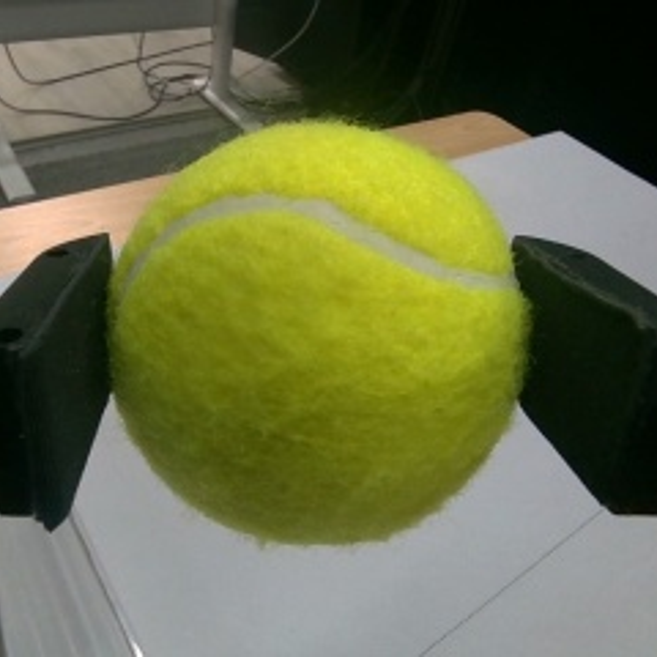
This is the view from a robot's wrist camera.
[request] What gripper opening do I need for the ball?
[reply] Roughly 66 millimeters
[request] Pick the farther one: the white bench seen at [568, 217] or the ball.
[reply] The white bench
